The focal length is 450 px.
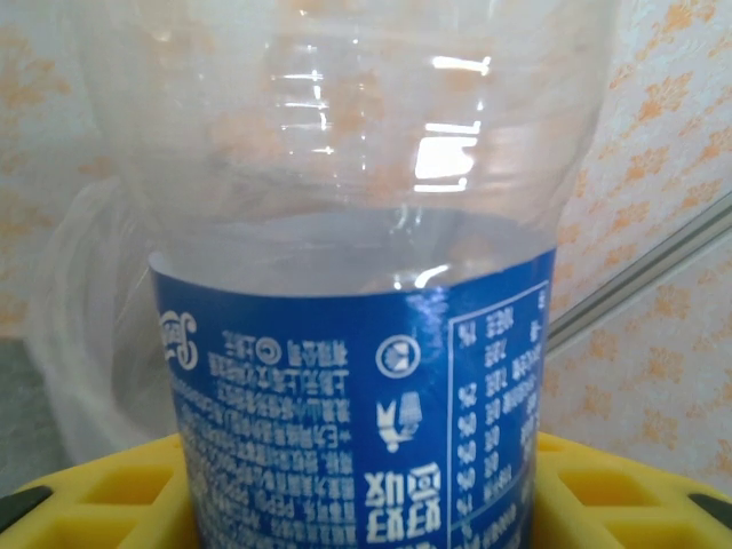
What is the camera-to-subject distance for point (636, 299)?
712 mm

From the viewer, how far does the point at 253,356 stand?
49 mm

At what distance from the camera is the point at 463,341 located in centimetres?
5.0

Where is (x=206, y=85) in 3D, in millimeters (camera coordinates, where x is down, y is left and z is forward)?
(-90, 73, 212)

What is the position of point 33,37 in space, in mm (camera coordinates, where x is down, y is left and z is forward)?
(-139, 191, 261)

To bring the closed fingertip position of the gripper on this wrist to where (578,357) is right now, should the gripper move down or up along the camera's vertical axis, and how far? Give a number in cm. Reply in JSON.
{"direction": "down", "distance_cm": 10.8}

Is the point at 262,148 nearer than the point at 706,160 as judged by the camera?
Yes

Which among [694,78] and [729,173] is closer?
[694,78]

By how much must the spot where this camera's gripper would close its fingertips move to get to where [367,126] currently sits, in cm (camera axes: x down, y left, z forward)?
(-11.2, -0.3, 13.9)

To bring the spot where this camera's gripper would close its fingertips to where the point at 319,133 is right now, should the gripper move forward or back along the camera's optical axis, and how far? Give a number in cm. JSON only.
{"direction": "forward", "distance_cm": 13.7}

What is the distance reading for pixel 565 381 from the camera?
0.793m

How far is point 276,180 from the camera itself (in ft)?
0.790

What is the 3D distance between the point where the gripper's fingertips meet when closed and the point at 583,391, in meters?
0.786

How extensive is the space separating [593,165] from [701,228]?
27.7cm

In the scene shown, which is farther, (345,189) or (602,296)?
(602,296)

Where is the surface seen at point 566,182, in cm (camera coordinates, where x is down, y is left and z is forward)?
(-9.4, -20.7, 45.0)

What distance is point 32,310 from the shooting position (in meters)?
0.430

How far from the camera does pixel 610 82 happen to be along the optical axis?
0.402 meters

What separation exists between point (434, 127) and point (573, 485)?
8.19 inches

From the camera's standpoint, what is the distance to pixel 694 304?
0.645m

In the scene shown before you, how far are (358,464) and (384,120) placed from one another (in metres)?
0.211

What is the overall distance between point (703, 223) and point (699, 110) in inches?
9.24

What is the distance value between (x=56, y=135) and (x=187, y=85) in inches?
6.32

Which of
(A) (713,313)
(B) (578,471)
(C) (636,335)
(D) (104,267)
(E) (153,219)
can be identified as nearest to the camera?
(B) (578,471)

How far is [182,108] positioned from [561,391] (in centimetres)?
78.6

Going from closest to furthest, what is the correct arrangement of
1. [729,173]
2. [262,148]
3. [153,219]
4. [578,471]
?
1. [578,471]
2. [262,148]
3. [153,219]
4. [729,173]

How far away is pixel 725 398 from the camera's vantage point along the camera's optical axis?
59.9 centimetres
